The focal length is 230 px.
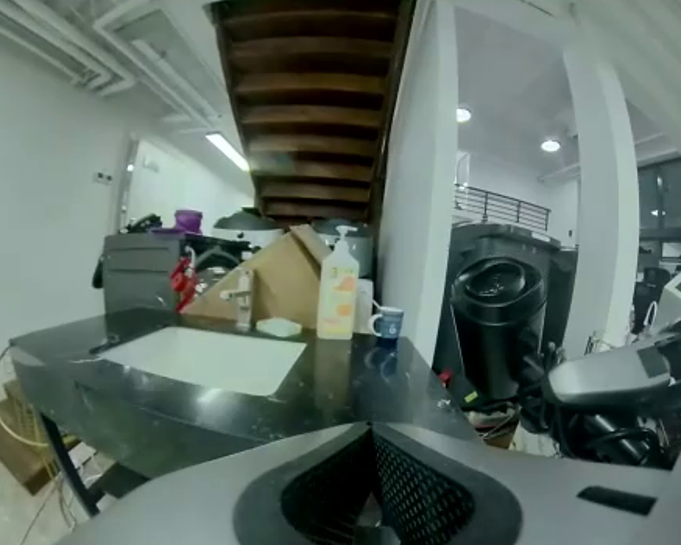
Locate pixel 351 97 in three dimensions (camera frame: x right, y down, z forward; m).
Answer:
(0.056, -1.406, 1.694)

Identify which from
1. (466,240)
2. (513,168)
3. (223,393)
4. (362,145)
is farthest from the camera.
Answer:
(513,168)

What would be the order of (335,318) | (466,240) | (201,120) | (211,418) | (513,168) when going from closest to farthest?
(211,418)
(335,318)
(466,240)
(201,120)
(513,168)

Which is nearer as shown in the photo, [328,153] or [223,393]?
[223,393]

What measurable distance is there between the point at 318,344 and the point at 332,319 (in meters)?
0.08

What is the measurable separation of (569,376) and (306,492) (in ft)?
0.49

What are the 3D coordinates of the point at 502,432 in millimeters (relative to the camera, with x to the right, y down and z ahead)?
(796, 780, 836)

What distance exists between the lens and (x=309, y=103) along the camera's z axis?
1.83 metres

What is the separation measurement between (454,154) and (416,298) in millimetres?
646

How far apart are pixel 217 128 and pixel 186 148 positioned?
57.1 cm

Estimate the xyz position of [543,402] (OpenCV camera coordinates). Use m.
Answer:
(0.131, 0.082, 0.105)

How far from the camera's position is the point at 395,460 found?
0.07 metres

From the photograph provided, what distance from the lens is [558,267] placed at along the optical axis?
0.95 metres

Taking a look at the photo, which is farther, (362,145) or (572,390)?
(362,145)

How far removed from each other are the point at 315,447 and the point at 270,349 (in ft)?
1.57

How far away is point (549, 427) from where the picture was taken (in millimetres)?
97

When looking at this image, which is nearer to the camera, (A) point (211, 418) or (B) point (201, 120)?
(A) point (211, 418)

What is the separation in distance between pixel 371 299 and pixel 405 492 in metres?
1.31

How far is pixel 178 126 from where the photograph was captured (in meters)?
2.52

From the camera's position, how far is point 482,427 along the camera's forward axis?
0.87 meters

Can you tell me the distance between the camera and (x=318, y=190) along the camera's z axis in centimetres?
258.0

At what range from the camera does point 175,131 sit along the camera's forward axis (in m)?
2.57

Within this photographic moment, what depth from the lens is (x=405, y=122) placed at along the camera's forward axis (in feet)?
5.29
